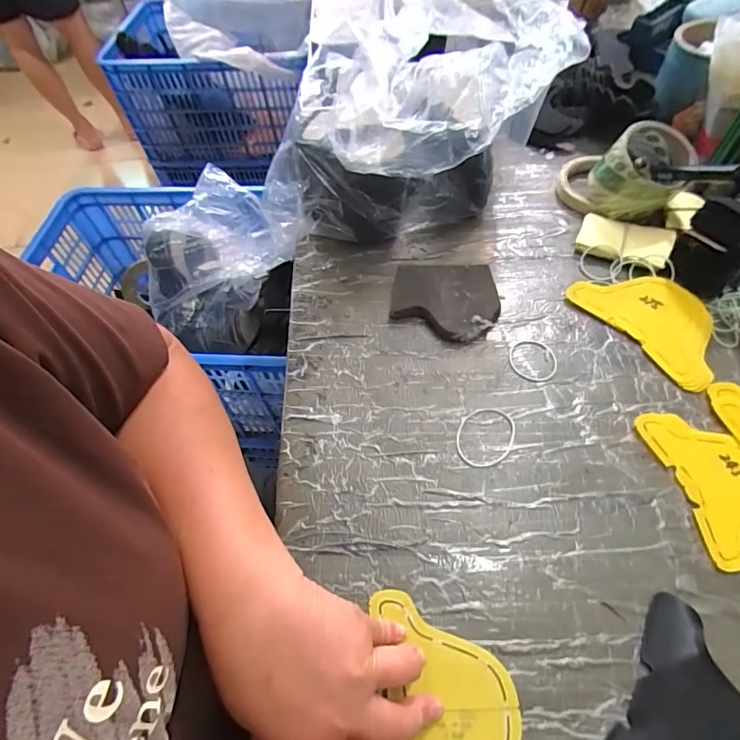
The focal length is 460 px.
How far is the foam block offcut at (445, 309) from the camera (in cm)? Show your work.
Edges: (390, 304), (500, 304)
Real size ≈ 11.7 cm
Size in the image = 500 − 390 = 110 px
Distance from the camera = focal length × real size / size in the image = 460 × 11.7 / 110 = 48.9 cm
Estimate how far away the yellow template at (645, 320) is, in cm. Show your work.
Edges: (578, 281), (710, 384)
Real size ≈ 16.7 cm
Size in the image = √((710 − 578)² + (384 − 281)²) = 167 px
Distance from the camera = focal length × real size / size in the image = 460 × 16.7 / 167 = 46.0 cm
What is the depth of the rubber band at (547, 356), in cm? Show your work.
Edges: (508, 362), (557, 362)
Real size ≈ 4.8 cm
Size in the image = 557 − 508 = 49 px
Distance from the camera = focal length × real size / size in the image = 460 × 4.8 / 49 = 45.1 cm
